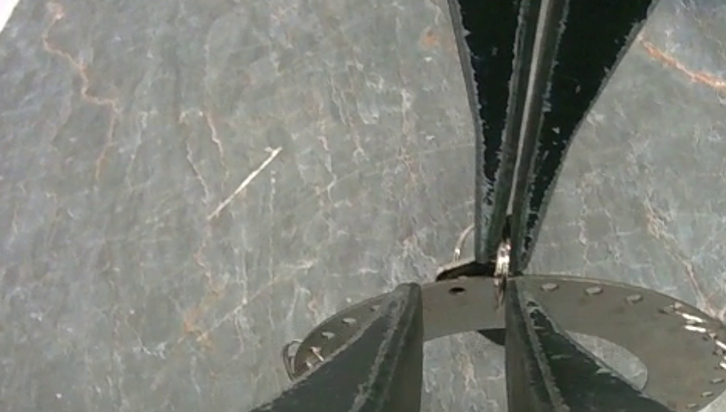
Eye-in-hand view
**Question:** At what distance from the camera does the point at column 641, row 307 appear? Roughly is fine. Say it as you would aloud.
**Answer:** Sixteen centimetres

**Question:** Is the point at column 618, row 25 less than 20 centimetres away from where the picture was taken?
**Answer:** Yes

**Question:** Range to the point at column 559, row 268? Roughly is fine. Say it as you would aloud.
**Answer:** Thirty-six centimetres

**Question:** For this image, determine the depth of the point at column 228, row 181. Roughly is fine. Say it as you would aloud.
**Answer:** Forty-nine centimetres

